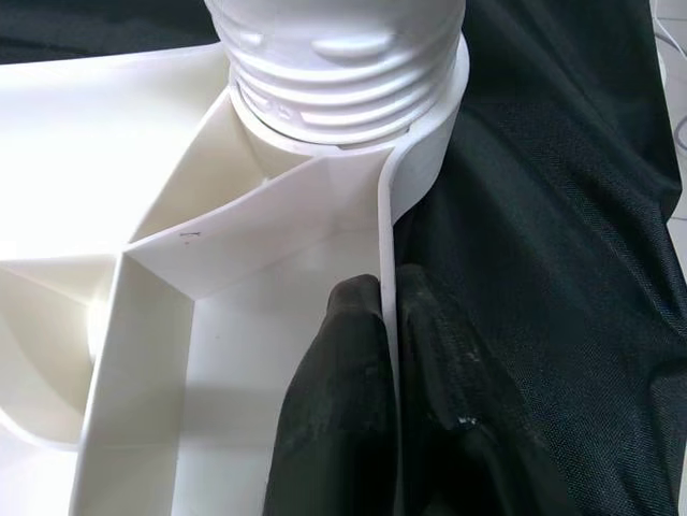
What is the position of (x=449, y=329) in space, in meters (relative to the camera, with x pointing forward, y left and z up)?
(0.068, -0.016, -0.012)

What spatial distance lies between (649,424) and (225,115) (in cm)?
14.8

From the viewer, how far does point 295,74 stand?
3.53 inches

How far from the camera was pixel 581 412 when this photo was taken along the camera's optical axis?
11.4 centimetres

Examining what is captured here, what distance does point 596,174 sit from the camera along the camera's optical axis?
0.452ft

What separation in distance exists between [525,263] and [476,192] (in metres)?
0.026

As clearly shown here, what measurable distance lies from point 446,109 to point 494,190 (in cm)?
3.9

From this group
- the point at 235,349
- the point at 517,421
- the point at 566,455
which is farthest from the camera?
the point at 235,349

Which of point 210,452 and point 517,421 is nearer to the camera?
point 517,421

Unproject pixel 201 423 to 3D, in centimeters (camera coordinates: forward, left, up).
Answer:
(13.7, 4.6, -5.3)

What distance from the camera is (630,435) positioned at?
0.111m

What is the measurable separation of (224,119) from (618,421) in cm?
14.2

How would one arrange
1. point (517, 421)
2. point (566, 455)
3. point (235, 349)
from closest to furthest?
1. point (517, 421)
2. point (566, 455)
3. point (235, 349)

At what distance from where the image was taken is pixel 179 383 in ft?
0.455

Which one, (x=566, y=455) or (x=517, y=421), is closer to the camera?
(x=517, y=421)

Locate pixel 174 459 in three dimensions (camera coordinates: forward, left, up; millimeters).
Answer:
(130, 52, -61)

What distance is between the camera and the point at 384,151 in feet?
0.335

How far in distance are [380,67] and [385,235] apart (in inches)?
1.45

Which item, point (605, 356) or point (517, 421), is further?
point (605, 356)

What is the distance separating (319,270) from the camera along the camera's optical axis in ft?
0.479

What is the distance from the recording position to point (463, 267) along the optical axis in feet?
0.425

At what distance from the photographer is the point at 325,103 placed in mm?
93

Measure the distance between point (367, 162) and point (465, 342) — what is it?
54 mm
